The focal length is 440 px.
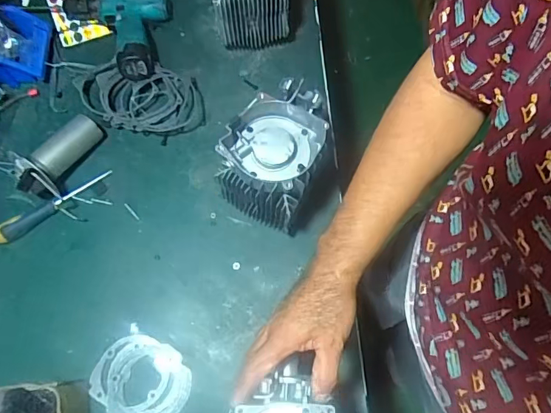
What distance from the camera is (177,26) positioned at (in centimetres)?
83.8

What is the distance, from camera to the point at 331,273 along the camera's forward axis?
447 millimetres

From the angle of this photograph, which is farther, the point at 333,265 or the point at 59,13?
the point at 59,13

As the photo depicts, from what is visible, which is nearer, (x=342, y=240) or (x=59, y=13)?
(x=342, y=240)

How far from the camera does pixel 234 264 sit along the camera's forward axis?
0.707m

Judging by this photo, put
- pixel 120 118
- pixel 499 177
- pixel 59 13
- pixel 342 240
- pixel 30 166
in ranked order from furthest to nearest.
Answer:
pixel 59 13 > pixel 120 118 > pixel 30 166 > pixel 342 240 > pixel 499 177

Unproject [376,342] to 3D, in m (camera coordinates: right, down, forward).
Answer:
(0.289, 0.382, 1.274)

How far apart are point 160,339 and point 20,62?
50.1 cm

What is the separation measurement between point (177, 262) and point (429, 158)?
0.445m

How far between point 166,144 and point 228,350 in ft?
1.153

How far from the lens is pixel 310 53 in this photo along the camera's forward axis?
835 mm

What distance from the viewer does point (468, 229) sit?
33.8 cm

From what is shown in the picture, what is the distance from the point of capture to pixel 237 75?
2.667 ft

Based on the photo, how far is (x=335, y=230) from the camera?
0.452 m

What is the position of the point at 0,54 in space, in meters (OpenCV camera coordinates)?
(-0.439, -0.246, 0.724)

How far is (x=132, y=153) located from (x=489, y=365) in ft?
2.078

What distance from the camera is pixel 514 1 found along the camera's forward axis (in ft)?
0.874

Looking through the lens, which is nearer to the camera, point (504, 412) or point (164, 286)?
point (504, 412)

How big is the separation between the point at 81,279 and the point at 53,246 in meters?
0.070

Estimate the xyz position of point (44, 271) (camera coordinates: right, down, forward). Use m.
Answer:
(-0.350, 0.095, 0.714)

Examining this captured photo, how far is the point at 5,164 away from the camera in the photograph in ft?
2.469

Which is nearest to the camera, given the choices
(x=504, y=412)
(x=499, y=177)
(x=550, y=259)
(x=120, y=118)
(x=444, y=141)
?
(x=550, y=259)

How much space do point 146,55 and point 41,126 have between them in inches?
8.63
